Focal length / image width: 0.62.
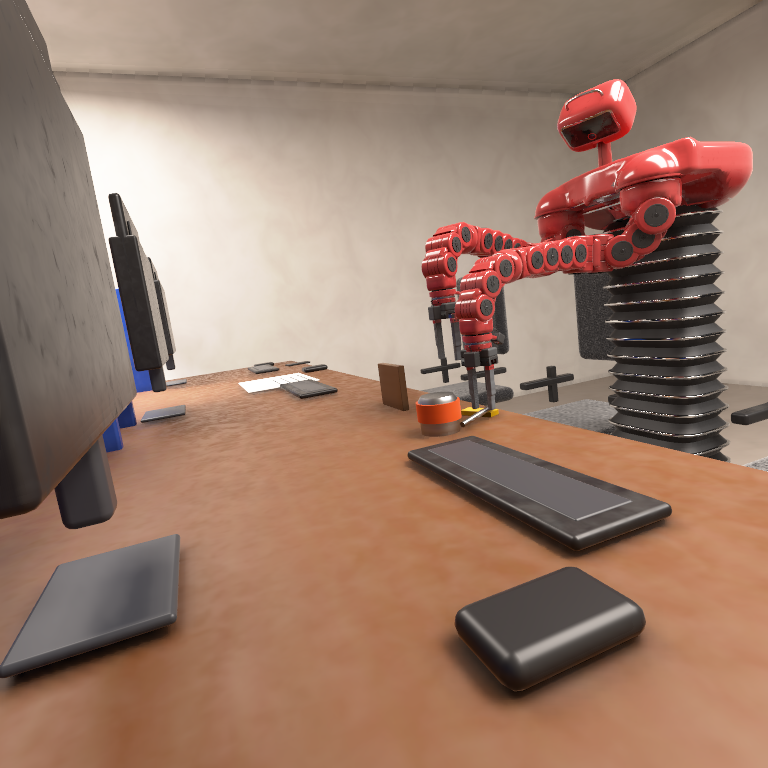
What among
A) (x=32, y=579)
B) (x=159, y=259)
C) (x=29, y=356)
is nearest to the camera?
(x=29, y=356)

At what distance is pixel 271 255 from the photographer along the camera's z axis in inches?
158.57

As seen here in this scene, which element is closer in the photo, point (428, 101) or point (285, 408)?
point (285, 408)

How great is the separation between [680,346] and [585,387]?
149.17 inches

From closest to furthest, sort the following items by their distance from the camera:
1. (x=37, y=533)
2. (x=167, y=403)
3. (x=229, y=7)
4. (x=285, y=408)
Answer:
(x=37, y=533) < (x=285, y=408) < (x=167, y=403) < (x=229, y=7)

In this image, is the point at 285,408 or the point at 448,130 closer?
the point at 285,408

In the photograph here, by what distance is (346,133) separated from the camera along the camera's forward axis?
4166 mm

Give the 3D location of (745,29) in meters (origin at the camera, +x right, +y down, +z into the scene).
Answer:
(2.821, -2.766, 3.818)

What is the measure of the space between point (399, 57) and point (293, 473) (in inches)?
155.83

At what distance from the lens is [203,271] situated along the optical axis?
3.85 metres

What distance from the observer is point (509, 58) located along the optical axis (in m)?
4.07

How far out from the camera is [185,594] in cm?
55.9

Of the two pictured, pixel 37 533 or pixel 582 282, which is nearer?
pixel 37 533

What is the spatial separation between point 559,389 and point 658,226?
406.8 cm

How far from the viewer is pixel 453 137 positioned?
14.882 ft

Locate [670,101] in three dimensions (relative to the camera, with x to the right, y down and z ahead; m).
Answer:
(2.612, -2.575, 4.460)

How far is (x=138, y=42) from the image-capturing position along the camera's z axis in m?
3.19

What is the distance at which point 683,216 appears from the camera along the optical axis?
1.39 m

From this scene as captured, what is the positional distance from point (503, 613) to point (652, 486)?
0.39 meters

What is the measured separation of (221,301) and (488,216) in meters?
2.64

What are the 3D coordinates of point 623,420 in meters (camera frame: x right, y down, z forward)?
(0.822, 0.125, 1.679)

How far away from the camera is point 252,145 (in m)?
3.90

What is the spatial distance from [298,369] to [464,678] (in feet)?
9.01
